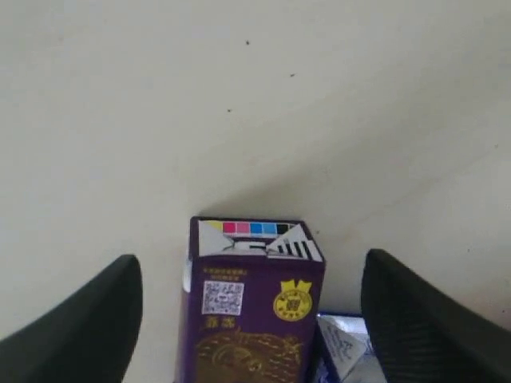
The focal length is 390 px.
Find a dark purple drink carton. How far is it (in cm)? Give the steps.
Position in the image: (251, 312)
Opposite edges: (182, 297), (318, 307)
Apparent size = √((318 − 182)² + (307 − 297)²) = 136 px
Physical size ≈ 4.9 cm
Depth = focal length × physical size ÷ apparent size = 390 × 4.9 ÷ 136 = 14.1 cm
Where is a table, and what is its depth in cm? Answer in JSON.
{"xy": [240, 104], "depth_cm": 14.8}
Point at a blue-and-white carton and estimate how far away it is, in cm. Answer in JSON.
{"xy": [343, 351], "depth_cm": 15.9}
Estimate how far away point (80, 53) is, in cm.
13.6
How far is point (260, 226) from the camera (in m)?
0.160
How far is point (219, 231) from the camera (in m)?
0.152
